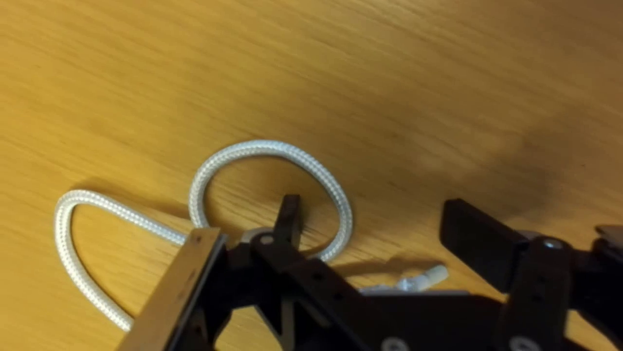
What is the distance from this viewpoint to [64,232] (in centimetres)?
17.0

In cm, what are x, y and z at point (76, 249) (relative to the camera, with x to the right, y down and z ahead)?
(-11.5, 3.6, 17.5)

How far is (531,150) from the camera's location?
148mm

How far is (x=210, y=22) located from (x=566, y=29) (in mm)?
138

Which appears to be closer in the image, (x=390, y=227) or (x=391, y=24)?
(x=391, y=24)

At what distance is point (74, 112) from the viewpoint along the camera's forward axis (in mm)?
158

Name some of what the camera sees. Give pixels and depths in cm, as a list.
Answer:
- shoelace (265, 147): 15.3 cm

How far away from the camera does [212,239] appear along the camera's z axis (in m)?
0.117

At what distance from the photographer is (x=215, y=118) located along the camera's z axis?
15.4cm

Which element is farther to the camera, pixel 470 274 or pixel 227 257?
pixel 470 274

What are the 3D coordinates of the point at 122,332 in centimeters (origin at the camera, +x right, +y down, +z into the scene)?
(-9.7, 8.0, 18.4)

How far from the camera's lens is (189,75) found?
150mm

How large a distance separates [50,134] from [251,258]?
117mm

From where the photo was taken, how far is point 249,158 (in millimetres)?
157

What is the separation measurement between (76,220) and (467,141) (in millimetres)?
182

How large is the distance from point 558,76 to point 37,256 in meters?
0.248

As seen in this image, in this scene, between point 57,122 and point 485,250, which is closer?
point 485,250

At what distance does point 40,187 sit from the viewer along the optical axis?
168 mm
